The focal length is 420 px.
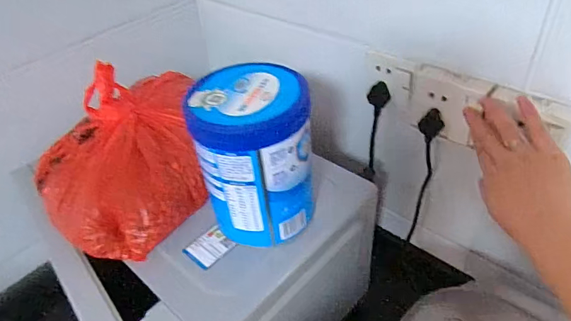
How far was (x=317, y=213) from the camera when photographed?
52.3cm

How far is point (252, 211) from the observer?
454 mm

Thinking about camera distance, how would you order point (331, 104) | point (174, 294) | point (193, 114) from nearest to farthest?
point (193, 114)
point (174, 294)
point (331, 104)

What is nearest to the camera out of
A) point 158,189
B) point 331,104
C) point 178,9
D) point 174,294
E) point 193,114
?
point 193,114

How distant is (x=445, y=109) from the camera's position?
530 millimetres

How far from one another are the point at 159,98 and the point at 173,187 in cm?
15.4

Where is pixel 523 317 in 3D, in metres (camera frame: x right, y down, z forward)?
(0.267, 0.176, 0.474)

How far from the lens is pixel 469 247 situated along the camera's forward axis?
66.9 cm

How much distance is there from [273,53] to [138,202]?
0.520m

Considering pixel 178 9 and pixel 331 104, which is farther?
pixel 178 9

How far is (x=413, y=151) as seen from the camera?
2.153ft

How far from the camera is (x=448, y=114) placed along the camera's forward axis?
1.735 ft

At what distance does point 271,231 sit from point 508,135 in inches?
10.83

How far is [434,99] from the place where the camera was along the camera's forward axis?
53.6 centimetres

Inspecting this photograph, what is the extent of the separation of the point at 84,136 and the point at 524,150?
0.529 m

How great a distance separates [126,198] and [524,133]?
0.442 meters

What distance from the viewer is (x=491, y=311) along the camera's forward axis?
0.489 meters

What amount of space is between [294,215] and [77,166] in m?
0.279

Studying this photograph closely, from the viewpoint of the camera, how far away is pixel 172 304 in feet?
1.488

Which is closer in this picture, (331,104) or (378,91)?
(378,91)

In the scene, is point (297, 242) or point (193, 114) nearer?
point (193, 114)

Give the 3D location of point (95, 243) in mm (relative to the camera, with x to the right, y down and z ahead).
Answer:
(-221, 97, 492)

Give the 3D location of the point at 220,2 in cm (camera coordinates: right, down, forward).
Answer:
(-12.9, -31.4, 83.7)
